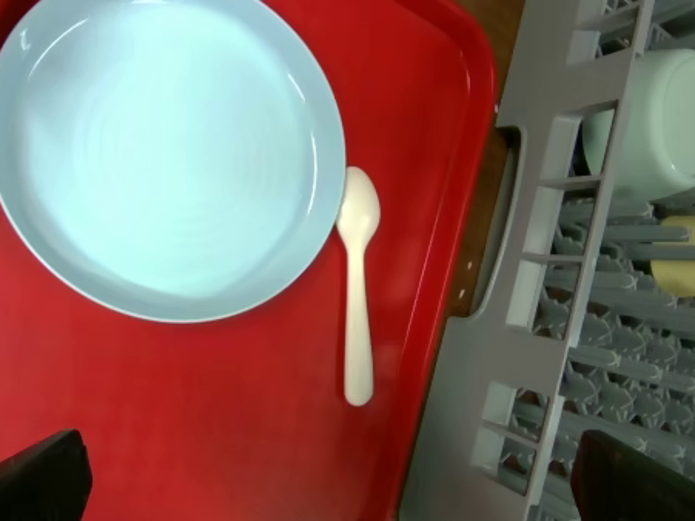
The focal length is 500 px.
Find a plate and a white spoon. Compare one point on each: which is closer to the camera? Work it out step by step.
Plate: at (165, 136), depth ~ 27.6 cm
White spoon: at (359, 205), depth ~ 32.5 cm
Depths: 27.6 < 32.5
Answer: plate
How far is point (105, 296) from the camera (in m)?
0.255
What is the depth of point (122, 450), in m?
0.278
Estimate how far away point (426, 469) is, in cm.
35.9
